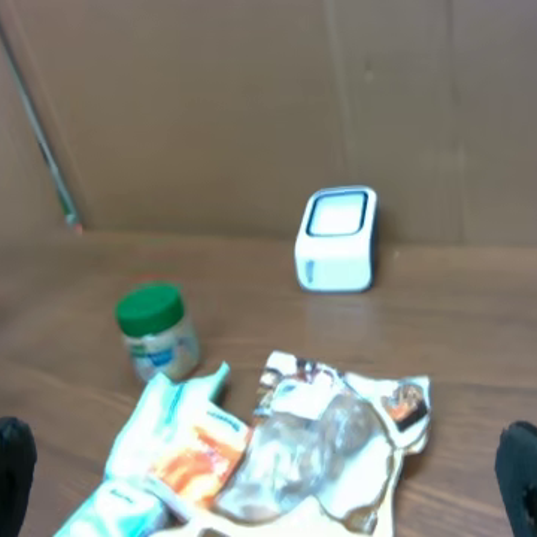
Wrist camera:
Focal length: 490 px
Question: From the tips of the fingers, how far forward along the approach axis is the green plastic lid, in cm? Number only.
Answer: 32.5

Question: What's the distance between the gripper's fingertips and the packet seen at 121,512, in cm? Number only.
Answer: 28.4

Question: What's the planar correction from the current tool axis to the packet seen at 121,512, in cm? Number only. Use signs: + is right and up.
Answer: (-10.1, -21.6)

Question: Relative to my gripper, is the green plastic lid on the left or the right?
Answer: left

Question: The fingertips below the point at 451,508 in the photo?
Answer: no

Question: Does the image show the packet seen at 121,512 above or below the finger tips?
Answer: below

